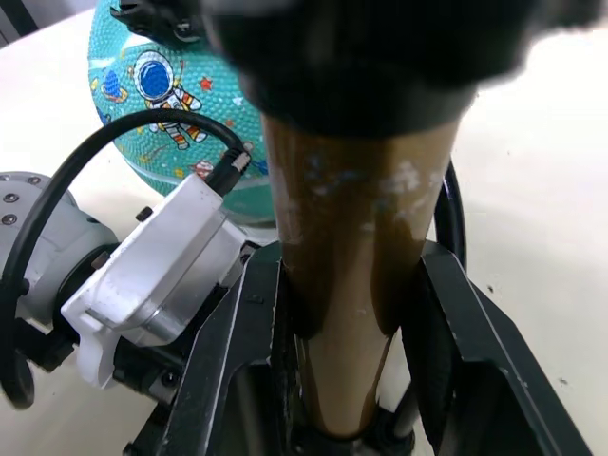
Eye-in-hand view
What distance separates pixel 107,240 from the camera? 14.9 cm
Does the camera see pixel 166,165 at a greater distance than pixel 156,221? Yes
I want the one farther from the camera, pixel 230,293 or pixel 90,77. Pixel 90,77
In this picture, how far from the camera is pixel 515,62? 4.7 cm
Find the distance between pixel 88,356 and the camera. 11.5 cm
